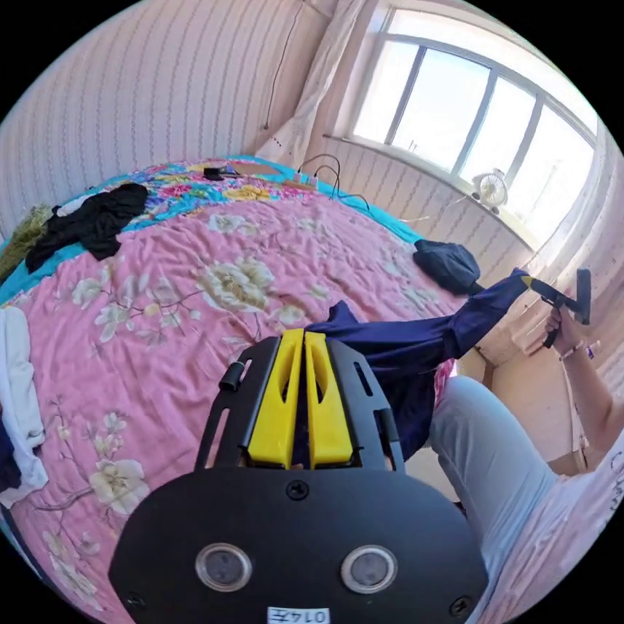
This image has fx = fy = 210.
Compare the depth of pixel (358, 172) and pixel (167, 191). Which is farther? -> pixel (358, 172)
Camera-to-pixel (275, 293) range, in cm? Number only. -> 41.2
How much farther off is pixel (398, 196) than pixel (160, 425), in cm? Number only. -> 119.4
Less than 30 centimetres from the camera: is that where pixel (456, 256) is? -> nope
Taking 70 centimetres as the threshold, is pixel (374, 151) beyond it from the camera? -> yep
